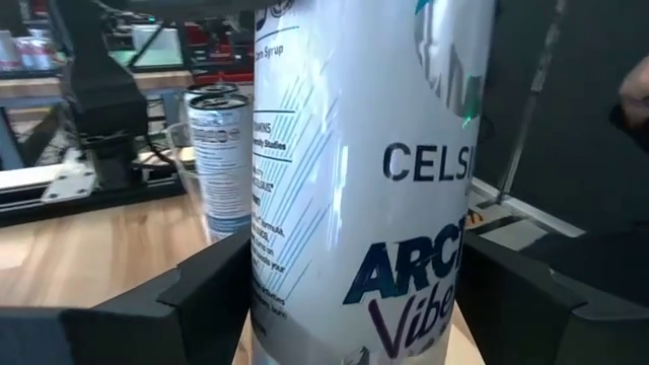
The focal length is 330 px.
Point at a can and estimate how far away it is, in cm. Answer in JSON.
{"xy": [370, 70], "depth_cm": 6.2}
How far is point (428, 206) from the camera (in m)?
0.068
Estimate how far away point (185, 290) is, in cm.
6.4
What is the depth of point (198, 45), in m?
1.464
